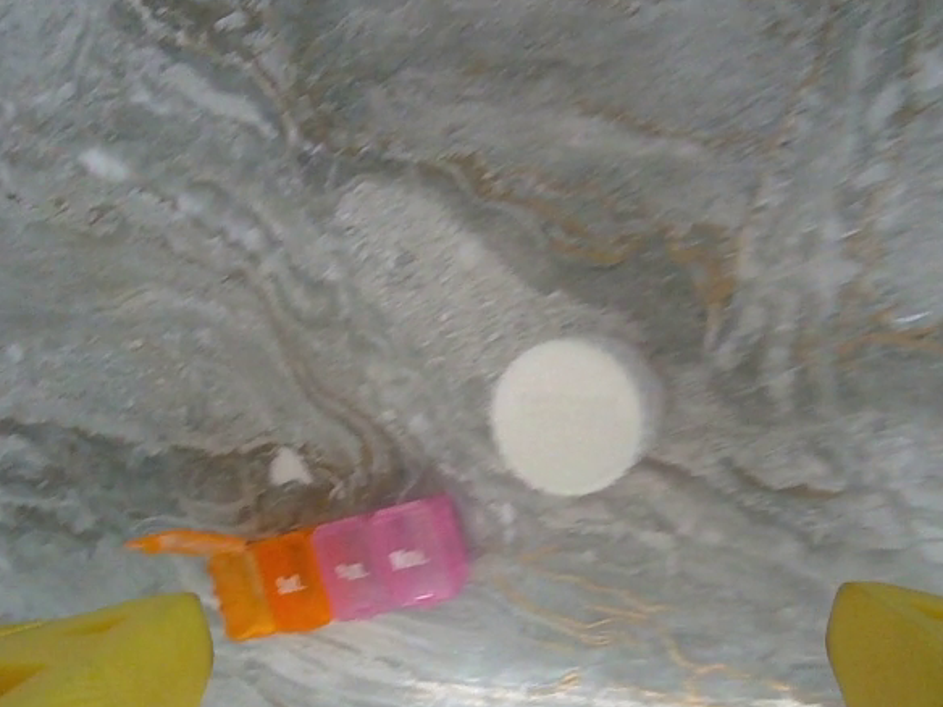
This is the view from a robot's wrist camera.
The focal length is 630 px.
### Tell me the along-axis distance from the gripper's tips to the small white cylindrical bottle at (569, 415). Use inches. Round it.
3

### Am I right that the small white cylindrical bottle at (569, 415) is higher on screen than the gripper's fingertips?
yes

